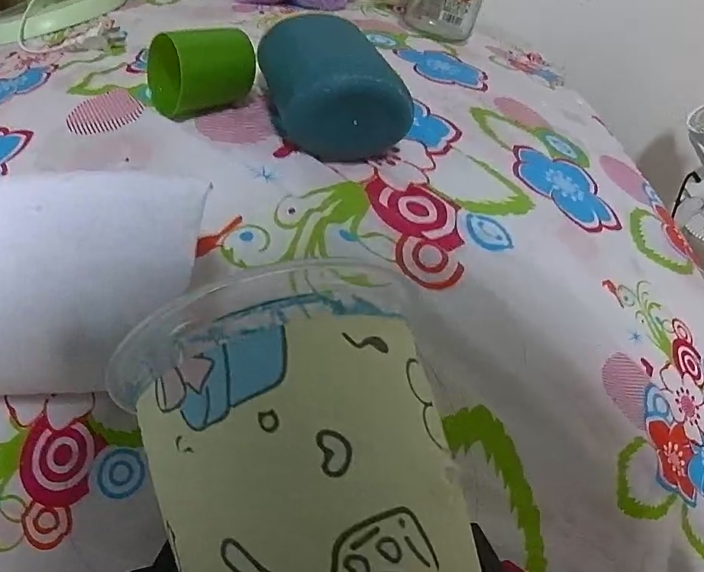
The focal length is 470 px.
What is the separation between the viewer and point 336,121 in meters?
0.22

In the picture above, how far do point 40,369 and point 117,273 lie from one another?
0.04 m

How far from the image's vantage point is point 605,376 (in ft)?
0.60

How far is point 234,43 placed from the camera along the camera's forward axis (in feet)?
0.78

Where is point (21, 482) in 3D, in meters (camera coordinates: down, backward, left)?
(0.054, -0.109, 0.102)

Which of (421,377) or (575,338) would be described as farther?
(575,338)

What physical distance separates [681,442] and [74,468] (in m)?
0.25

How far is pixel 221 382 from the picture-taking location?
0.255ft

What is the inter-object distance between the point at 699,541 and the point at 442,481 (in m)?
0.16

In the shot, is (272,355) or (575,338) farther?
(575,338)

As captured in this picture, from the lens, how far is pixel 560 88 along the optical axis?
1.496ft

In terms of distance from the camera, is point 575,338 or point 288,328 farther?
point 575,338

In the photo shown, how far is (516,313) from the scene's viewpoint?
19.5 cm

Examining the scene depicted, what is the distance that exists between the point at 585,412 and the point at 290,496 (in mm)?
145

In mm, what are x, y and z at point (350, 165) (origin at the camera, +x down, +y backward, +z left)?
(-64, -242, 0)

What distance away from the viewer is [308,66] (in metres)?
0.21

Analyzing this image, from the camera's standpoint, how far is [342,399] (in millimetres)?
77
